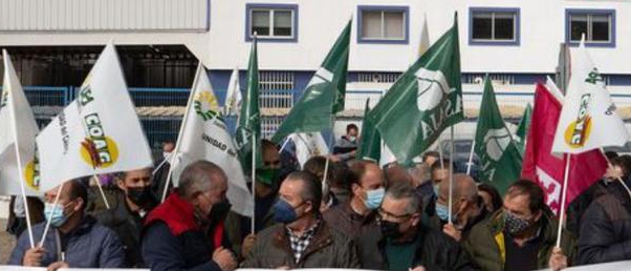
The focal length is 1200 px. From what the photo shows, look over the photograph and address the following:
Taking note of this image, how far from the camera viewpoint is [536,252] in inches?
273

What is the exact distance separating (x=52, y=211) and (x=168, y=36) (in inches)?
1184

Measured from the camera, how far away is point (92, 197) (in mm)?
9308

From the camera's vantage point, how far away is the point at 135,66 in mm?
42528

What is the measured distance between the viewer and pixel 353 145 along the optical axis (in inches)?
761

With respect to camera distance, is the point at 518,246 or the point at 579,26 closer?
the point at 518,246

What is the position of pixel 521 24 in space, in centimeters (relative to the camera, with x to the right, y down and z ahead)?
(624, -335, 3631)

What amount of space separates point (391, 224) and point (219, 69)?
3017 centimetres

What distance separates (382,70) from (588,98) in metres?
29.3

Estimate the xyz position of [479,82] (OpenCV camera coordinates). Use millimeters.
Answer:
(4381, -1414, 32075)

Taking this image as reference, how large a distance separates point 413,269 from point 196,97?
363 cm

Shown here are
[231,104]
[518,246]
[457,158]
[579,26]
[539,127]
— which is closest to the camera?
[518,246]

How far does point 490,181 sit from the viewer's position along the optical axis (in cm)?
1163

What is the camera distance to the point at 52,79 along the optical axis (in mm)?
44214

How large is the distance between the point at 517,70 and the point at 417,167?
2632cm

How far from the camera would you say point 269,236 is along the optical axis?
640 centimetres

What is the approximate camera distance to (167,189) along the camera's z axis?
9553 millimetres

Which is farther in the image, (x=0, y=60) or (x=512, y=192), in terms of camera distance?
(x=0, y=60)

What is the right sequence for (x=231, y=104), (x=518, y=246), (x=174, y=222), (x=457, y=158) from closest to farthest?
(x=174, y=222) → (x=518, y=246) → (x=231, y=104) → (x=457, y=158)

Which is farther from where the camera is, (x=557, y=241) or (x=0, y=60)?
(x=0, y=60)

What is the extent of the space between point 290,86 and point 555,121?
26.3m

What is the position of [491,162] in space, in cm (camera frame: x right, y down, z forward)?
(170, 26, 1168)

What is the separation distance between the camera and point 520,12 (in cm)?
3629
